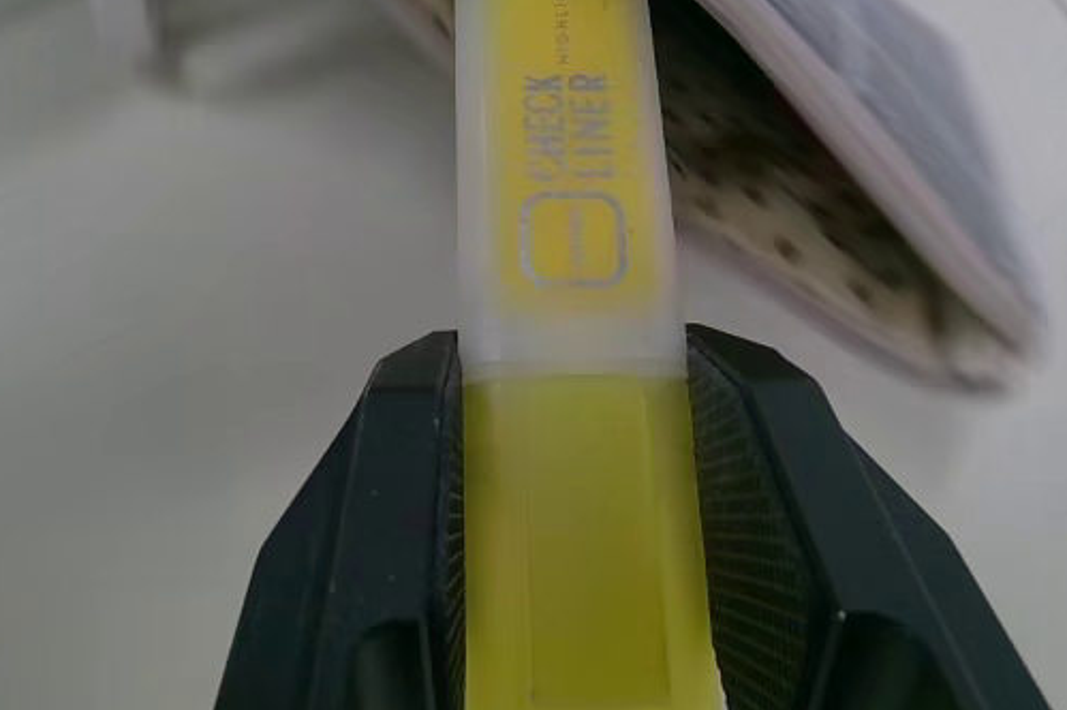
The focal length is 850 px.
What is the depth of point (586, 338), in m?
0.088
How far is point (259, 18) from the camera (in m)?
0.157
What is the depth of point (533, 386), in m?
0.086
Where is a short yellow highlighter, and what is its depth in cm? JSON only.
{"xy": [589, 616], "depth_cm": 7.9}
